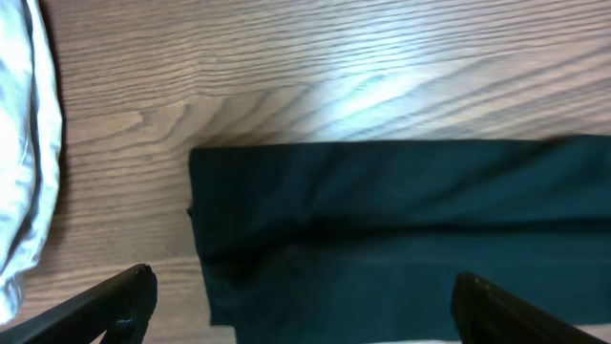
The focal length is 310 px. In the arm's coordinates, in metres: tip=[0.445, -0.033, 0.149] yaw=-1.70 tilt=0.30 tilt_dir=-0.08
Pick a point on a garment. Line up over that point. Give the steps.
Garment: pixel (342, 227)
Where the gripper would land: (308, 192)
Error right in the picture ≈ 0.026 m
Error up in the picture ≈ -0.028 m
Picture right, in the arm's axes = (cos(yaw), sin(yaw)) = (cos(-1.70), sin(-1.70)) = (-0.129, -0.992)
Picture up, in the arm's axes = (-sin(yaw), cos(yaw)) = (0.992, -0.129)
Move = error right * picture right + error up * picture up = 0.026 * (-0.129, -0.992) + (-0.028) * (0.992, -0.129) = (-0.031, -0.022) m
Target = tip + move = (0.445, -0.033) + (-0.031, -0.022) = (0.414, -0.055) m
Distance to move = sqrt((-0.031)^2 + (-0.022)^2) = 0.038 m
Lined up before moving (within 0.02 m)? 0.038 >= 0.02, so no
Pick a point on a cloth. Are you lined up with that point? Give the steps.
Cloth: pixel (31, 116)
Where the gripper would land: (308, 192)
Error right in the picture ≈ -0.201 m
Error up in the picture ≈ 0.052 m
Picture right, in the arm's axes = (cos(yaw), sin(yaw)) = (cos(-1.70), sin(-1.70)) = (-0.129, -0.992)
Picture up, in the arm's axes = (-sin(yaw), cos(yaw)) = (0.992, -0.129)
Move = error right * picture right + error up * picture up = -0.201 * (-0.129, -0.992) + 0.052 * (0.992, -0.129) = (0.078, 0.193) m
Target = tip + move = (0.445, -0.033) + (0.078, 0.193) = (0.523, 0.160) m
Distance to move = sqrt(0.078^2 + 0.193^2) = 0.208 m
Lined up (within 0.02 m)? 0.208 >= 0.02, so no
